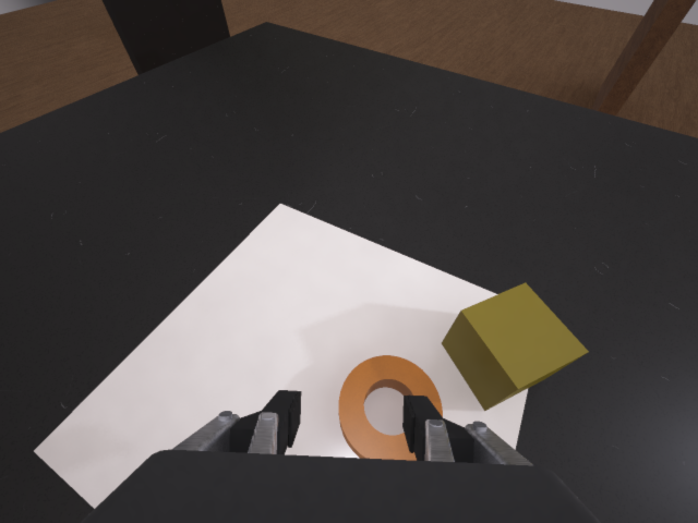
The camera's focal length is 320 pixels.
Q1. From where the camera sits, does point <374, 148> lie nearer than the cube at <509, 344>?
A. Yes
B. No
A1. B. No

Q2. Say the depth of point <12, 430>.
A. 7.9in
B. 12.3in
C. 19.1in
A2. A. 7.9in

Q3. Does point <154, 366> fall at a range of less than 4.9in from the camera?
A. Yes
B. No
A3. B. No

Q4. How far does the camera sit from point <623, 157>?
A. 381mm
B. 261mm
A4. A. 381mm

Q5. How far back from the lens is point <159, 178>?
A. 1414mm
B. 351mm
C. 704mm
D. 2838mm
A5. B. 351mm

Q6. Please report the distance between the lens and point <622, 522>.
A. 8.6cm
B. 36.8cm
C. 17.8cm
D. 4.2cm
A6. C. 17.8cm

